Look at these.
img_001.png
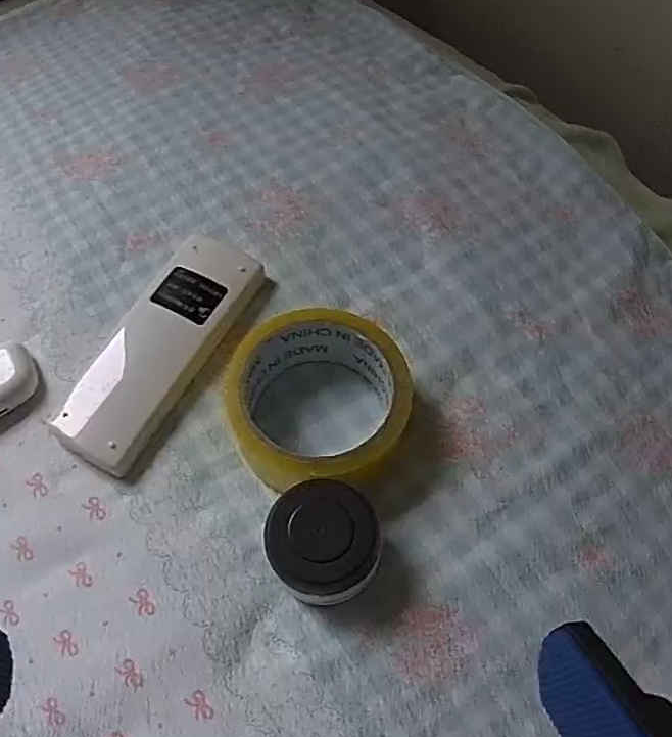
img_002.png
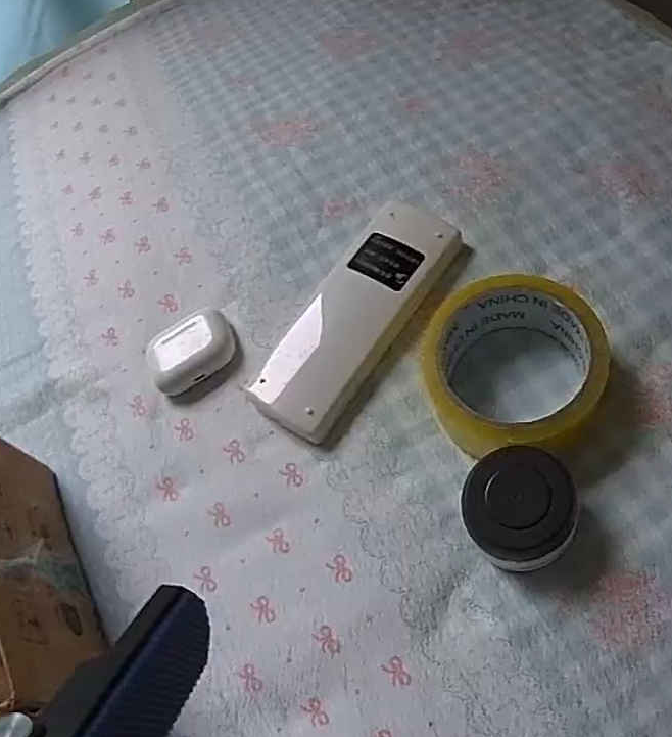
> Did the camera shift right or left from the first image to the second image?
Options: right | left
left
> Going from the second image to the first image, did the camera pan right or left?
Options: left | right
right
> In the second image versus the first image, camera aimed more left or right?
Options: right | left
left
